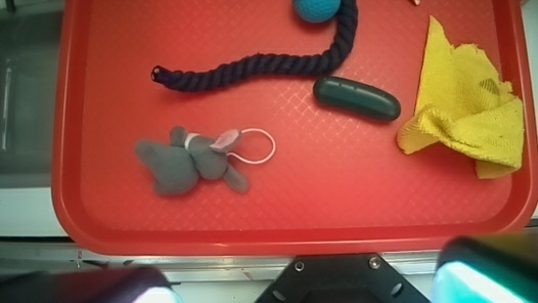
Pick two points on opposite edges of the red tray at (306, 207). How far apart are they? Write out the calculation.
True size ≈ 40.5 cm
Edges: (58, 88), (529, 81)
Size in the image = √((529 − 58)² + (88 − 81)²) = 471 px
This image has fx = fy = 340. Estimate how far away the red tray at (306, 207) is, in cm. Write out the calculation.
Distance from the camera = focal length × true size ÷ size in the image = 340 × 40.5 ÷ 471 = 29.2 cm
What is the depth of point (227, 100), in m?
0.289
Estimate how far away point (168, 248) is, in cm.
26.7
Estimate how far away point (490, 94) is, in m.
0.283
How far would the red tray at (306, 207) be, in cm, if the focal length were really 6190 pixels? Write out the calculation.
Distance from the camera = focal length × true size ÷ size in the image = 6190 × 40.5 ÷ 471 = 532.3 cm
